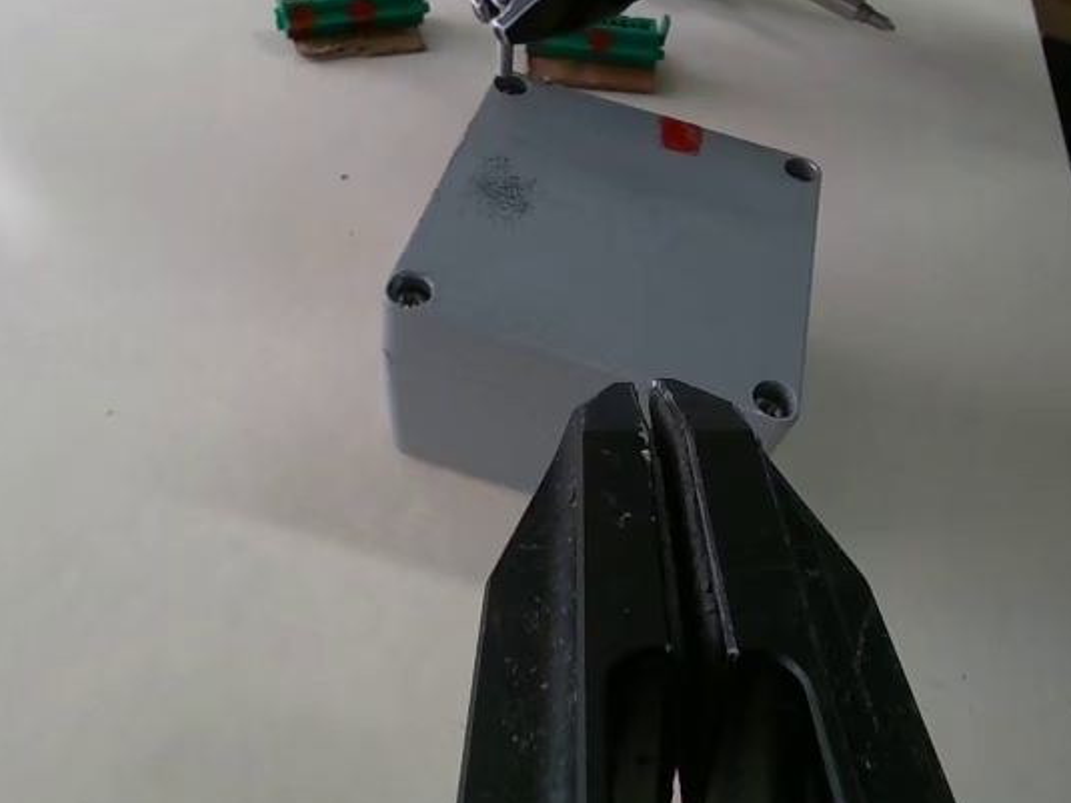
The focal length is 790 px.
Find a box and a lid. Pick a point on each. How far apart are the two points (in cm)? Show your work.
Box: pixel (589, 297), depth ≈ 14.7 cm
Lid: pixel (619, 219), depth ≈ 16.0 cm
Difference across the image ≈ 1.8 cm
Depth difference = 16.0 - 14.7 = 1.3 cm
Straight-line distance = √(difference across the image² + depth difference²) = √(1.8² + 1.3²) = 2.2 cm
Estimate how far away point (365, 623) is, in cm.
16.3
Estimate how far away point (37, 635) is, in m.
0.153
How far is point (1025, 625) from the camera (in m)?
0.189
